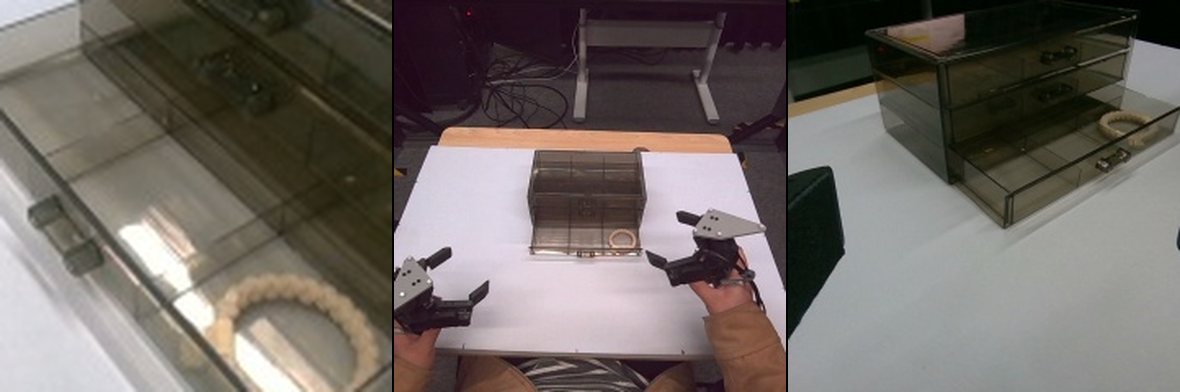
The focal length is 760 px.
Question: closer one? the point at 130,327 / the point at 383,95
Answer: The point at 383,95

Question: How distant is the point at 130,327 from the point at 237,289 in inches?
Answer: 1.5 inches

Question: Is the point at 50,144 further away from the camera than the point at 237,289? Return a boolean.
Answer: True

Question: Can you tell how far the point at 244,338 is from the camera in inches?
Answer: 10.0 inches

